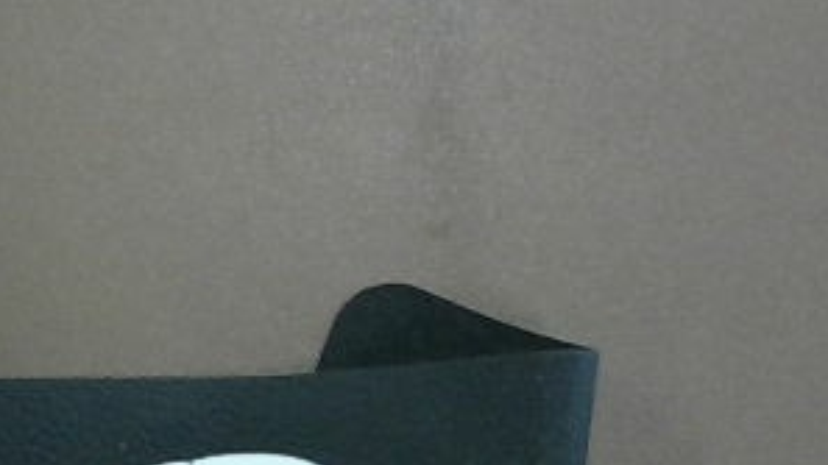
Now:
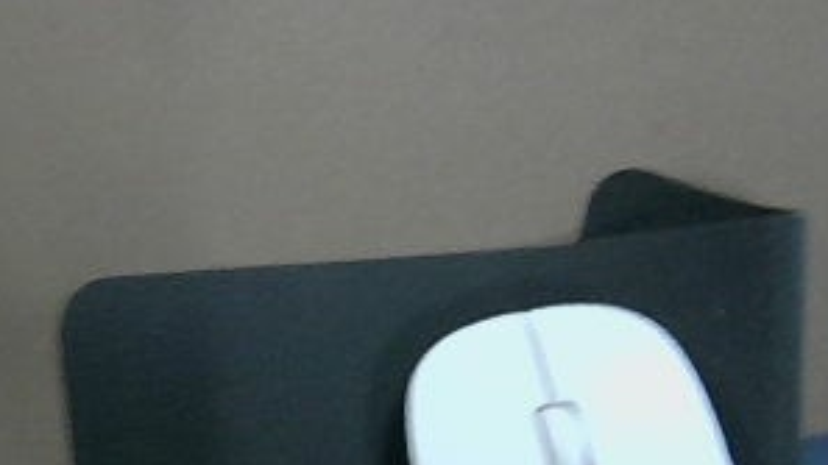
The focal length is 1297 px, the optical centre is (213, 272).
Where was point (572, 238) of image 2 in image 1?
[307, 366]
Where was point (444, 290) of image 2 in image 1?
[122, 428]
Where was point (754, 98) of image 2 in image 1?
[551, 212]
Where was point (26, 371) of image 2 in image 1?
out of view
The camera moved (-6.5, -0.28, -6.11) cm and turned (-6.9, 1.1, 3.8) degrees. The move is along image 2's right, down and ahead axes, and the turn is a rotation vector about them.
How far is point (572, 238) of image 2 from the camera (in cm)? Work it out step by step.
Match in image 1: (307, 366)
Lens distortion: small
Without the rotation = (307, 366) rotated by (6.9, -1.1, -3.8) degrees = (283, 204)
Shift in x = 283 - 572 = -289 px
Pixels from centre = 283 - 213 = 70 px
Depth = (focal length · move right - pixels from centre · move ahead) / shift = (1297 · (-6.5) - 70 · (-6.11)) / (-289) = (-8430.5 - (-427.7)) / (-289) = -8002.8 / (-289) = 27.7 cm
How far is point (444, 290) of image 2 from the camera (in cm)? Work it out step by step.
Match in image 1: (122, 428)
Lens distortion: small
Without the rotation = (122, 428) rotated by (6.9, -1.1, -3.8) degrees = (103, 278)
Shift in x = 103 - 444 = -341 px
Pixels from centre = 103 - 213 = -110 px
Depth = (focal length · move right - pixels from centre · move ahead) / shift = (1297 · (-6.5) - (-110) · (-6.11)) / (-341) = (-8430.5 - 672.1) / (-341) = -9102.6 / (-341) = 26.7 cm
